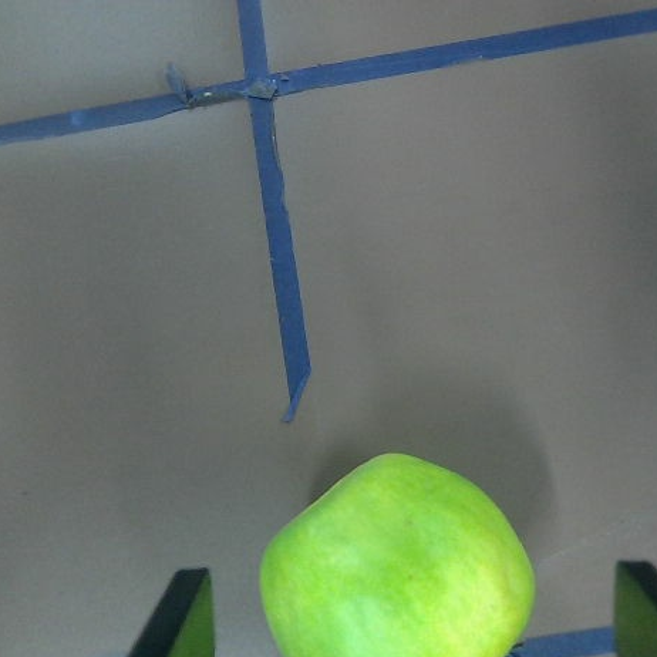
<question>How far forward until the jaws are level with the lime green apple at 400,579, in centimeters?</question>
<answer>4 cm.</answer>
